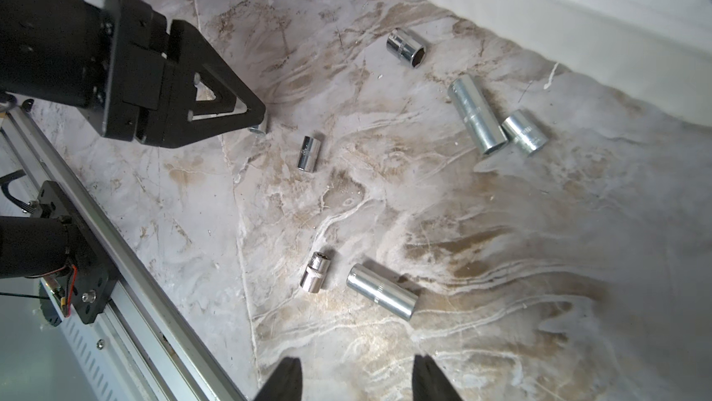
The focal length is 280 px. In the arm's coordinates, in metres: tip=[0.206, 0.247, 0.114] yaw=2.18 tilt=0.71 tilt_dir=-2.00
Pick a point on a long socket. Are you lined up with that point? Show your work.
Long socket: pixel (381, 291)
Spot straight below the gripper: (420, 313)
Offset right in the image ≈ -0.022 m
Offset up in the image ≈ 0.014 m
Image right, in the arm's axes = (cos(yaw), sin(yaw)) = (cos(2.18), sin(2.18)) = (-0.572, 0.820)
Image up, in the arm's axes = (-sin(yaw), cos(yaw)) = (-0.820, -0.572)
Move = offset right × image right + offset up × image up = -0.022 × (-0.572, 0.820) + 0.014 × (-0.820, -0.572) = (0.001, -0.026) m
Target = tip + move = (0.206, 0.247) + (0.001, -0.026) = (0.207, 0.221) m
Distance to move = √(0.001² + (-0.026)²) = 0.026 m
Lined up (within 0.02 m)? 0.026 ≥ 0.02, so no
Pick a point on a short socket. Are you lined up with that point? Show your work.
Short socket: pixel (315, 272)
Spot straight below the gripper: (420, 313)
Offset right in the image ≈ -0.072 m
Offset up in the image ≈ 0.024 m
Image right, in the arm's axes = (cos(yaw), sin(yaw)) = (cos(2.18), sin(2.18)) = (-0.572, 0.820)
Image up, in the arm's axes = (-sin(yaw), cos(yaw)) = (-0.820, -0.572)
Move = offset right × image right + offset up × image up = -0.072 × (-0.572, 0.820) + 0.024 × (-0.820, -0.572) = (0.022, -0.073) m
Target = tip + move = (0.206, 0.247) + (0.022, -0.073) = (0.228, 0.174) m
Distance to move = √(0.022² + (-0.073)²) = 0.076 m
Lined up (within 0.02 m)? 0.076 ≥ 0.02, so no
